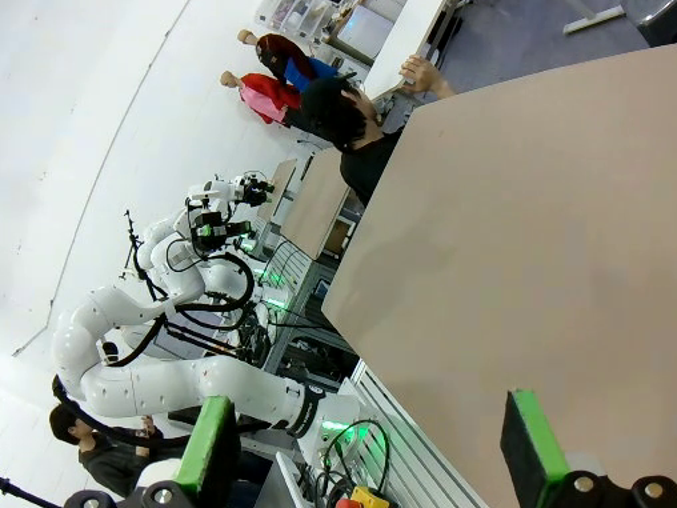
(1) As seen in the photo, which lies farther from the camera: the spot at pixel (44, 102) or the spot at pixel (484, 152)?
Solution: the spot at pixel (44, 102)
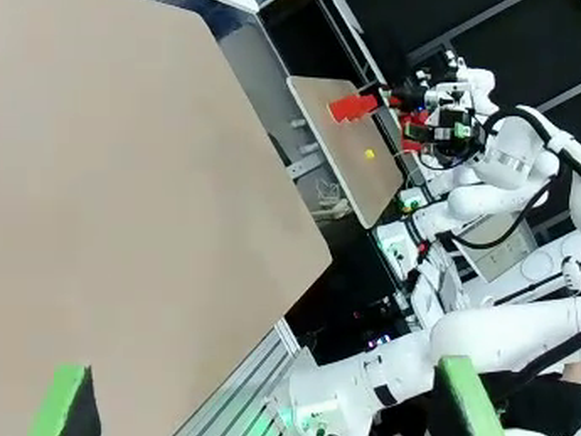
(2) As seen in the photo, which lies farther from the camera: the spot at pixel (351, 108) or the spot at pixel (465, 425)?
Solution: the spot at pixel (351, 108)
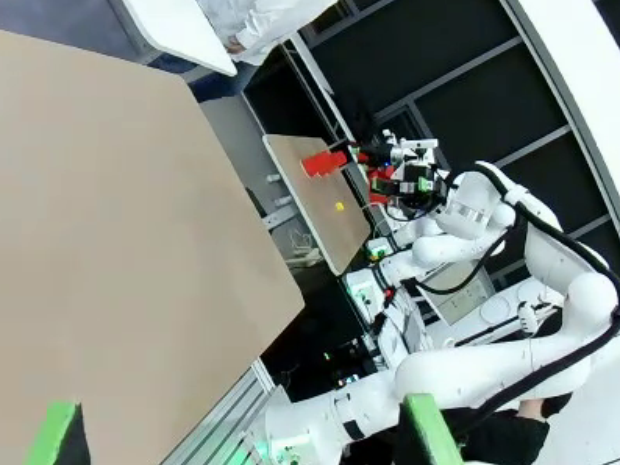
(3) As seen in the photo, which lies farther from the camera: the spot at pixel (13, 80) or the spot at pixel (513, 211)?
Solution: the spot at pixel (513, 211)
